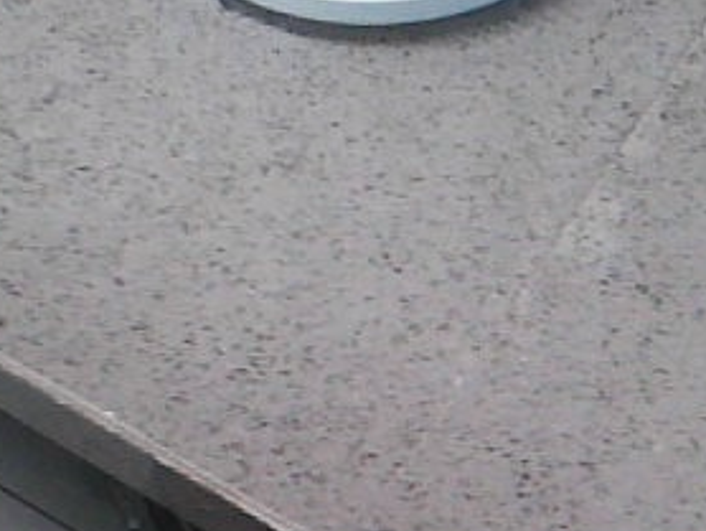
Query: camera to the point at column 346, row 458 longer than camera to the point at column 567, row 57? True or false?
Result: false
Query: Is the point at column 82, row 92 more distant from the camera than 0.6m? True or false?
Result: false
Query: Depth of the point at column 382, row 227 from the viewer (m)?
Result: Looks like 0.37m.
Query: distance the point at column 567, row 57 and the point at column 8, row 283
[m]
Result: It comes to 0.19m.
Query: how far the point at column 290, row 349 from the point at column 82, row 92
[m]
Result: Roughly 0.12m in a straight line.
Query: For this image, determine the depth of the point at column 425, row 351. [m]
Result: The depth is 0.35m.
